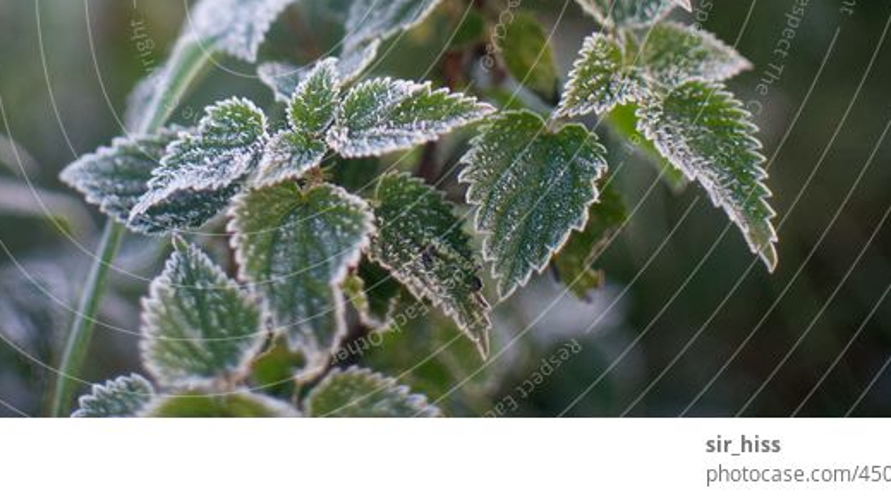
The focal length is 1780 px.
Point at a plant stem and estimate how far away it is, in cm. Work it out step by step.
Pixel: (84, 320)
Opposite edges: (54, 416), (115, 220)
Apparent span = √((115 - 54)² + (416 - 220)²) = 205 px
Actual span ≈ 4.1 cm
Depth = focal length · actual span / apparent span = 1780 · 4.1 / 205 = 35.6 cm
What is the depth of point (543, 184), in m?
0.32
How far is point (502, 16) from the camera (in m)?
0.36
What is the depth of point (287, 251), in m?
0.32
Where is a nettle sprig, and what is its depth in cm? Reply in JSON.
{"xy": [412, 134], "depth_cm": 31.7}
